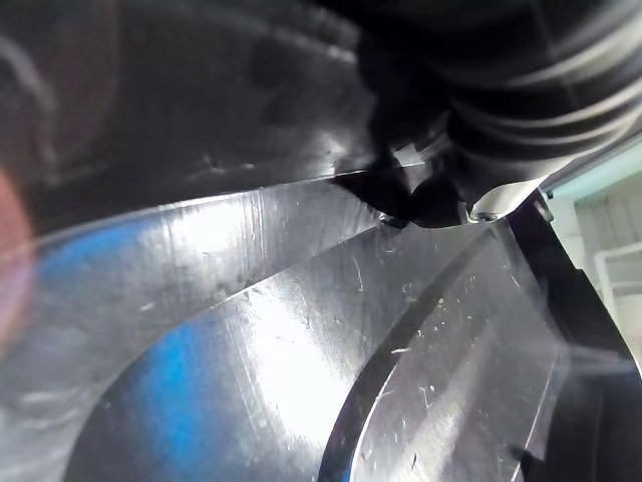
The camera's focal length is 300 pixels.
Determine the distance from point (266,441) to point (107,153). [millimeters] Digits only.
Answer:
81
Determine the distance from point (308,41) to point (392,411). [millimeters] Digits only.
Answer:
102
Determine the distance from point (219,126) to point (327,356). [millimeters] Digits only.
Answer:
68
